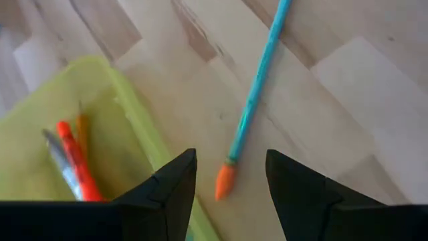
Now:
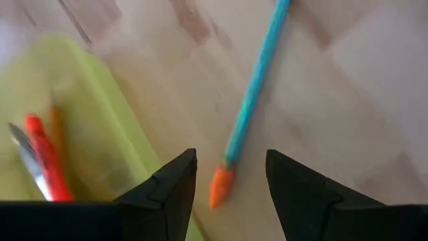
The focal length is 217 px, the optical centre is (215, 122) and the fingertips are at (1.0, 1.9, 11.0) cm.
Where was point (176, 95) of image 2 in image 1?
[186, 104]
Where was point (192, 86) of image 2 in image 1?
[200, 97]
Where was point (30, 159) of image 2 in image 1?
[63, 160]
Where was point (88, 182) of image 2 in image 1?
[112, 179]
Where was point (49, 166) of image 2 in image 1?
[78, 166]
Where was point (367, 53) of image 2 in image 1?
[345, 74]
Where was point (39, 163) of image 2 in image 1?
[71, 162]
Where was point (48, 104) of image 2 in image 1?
[77, 112]
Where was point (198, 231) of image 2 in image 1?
[208, 221]
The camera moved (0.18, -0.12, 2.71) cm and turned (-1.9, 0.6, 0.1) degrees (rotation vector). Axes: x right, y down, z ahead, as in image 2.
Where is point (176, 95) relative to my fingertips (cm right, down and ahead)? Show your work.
Same point in image 1: (186, 104)
Lens distortion: small
With the camera's turn undone = (186, 104) rotated by (1.9, -0.6, -0.1) degrees = (184, 97)
Parallax in x = 184 - 176 = 8 px, too small to triangulate
Depth by eye: about 14.7 cm
Right of the camera = (x - centre x) * depth / focal length = (176 - 215) * 14.7 / 217 = -2.6 cm
Down from the camera = (y - centre y) * depth / focal length = (95 - 122) * 14.7 / 217 = -1.8 cm
From the fingertips = (right, down, depth) - fingertips = (-2.6, -1.8, 14.7) - (1.0, 1.9, 11.0) = (-3.6, -3.7, 3.7) cm
Would closing now pinch that exact spot? no
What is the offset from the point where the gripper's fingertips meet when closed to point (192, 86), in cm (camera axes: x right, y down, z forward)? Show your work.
Same point in image 1: (200, 97)
Lens distortion: small
With the camera's turn undone = (200, 97) rotated by (1.9, -0.6, -0.1) degrees = (198, 90)
Parallax in x = 198 - 192 = 6 px, too small to triangulate
Depth by eye: about 14.5 cm
Right of the camera = (x - centre x) * depth / focal length = (192 - 215) * 14.5 / 217 = -1.5 cm
Down from the camera = (y - centre y) * depth / focal length = (86 - 122) * 14.5 / 217 = -2.4 cm
From the fingertips = (right, down, depth) - fingertips = (-1.5, -2.4, 14.5) - (1.0, 1.9, 11.0) = (-2.5, -4.3, 3.5) cm
Would closing now pinch that exact spot? no
